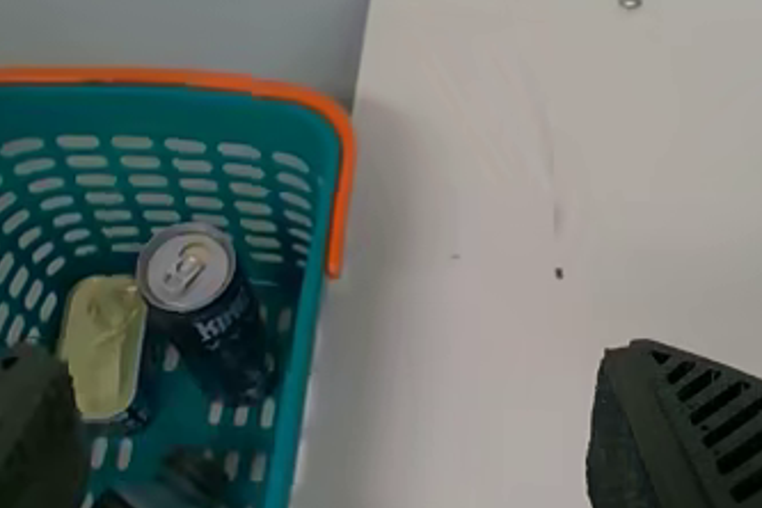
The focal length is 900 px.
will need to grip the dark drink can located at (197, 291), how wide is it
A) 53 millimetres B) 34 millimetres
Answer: A
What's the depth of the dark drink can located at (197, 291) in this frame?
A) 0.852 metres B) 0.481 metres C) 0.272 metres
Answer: B
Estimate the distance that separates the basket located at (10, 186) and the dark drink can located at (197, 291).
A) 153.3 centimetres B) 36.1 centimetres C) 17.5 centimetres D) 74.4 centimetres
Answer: C
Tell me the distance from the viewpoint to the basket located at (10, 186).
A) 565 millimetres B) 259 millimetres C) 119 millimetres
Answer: A
